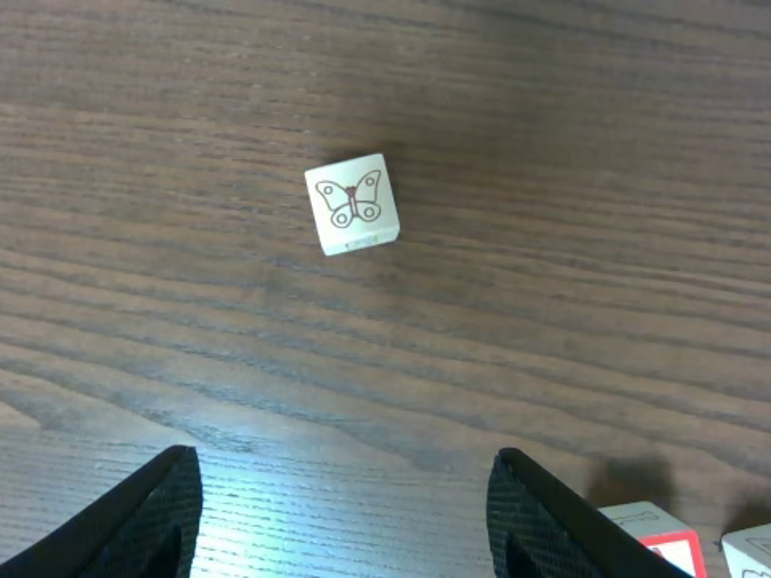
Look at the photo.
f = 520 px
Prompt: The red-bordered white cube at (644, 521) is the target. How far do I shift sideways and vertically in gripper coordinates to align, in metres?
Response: Right: 0.116 metres, down: 0.092 metres

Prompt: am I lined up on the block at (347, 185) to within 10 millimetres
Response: No

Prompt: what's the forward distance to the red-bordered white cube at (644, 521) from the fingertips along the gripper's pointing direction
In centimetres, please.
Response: 6.7 centimetres

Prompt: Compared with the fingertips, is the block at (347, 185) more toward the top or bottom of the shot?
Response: Top

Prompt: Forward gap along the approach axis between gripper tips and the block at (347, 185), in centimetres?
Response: 12.1 centimetres

